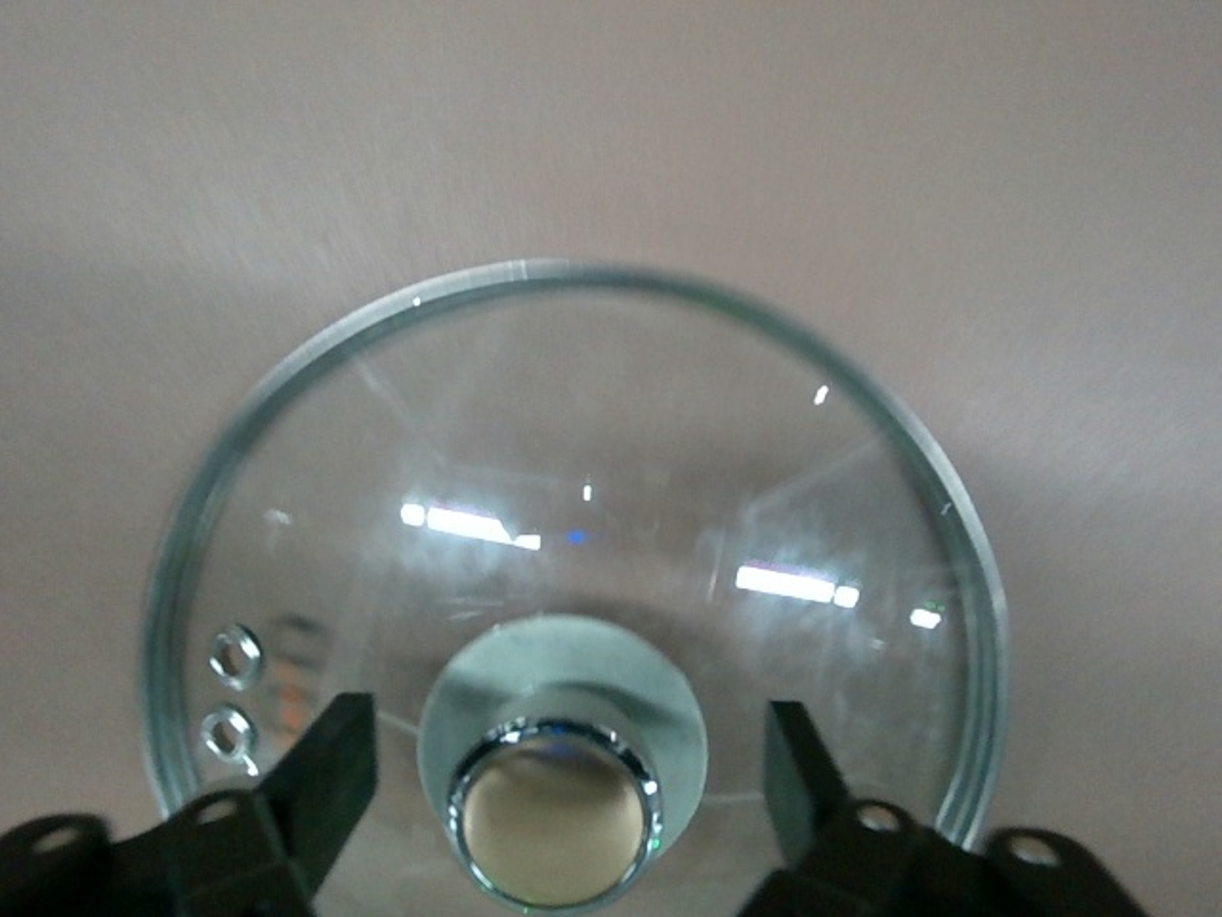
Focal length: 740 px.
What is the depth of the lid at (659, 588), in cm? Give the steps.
Real size ≈ 24.4 cm
Edges: (151, 588), (999, 588)
Apparent size = 999 − 151 = 848 px
Depth = focal length × real size / apparent size = 740 × 24.4 / 848 = 21.3 cm
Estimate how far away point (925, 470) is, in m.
0.210
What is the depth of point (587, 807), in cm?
14.8
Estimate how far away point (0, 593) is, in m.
0.210
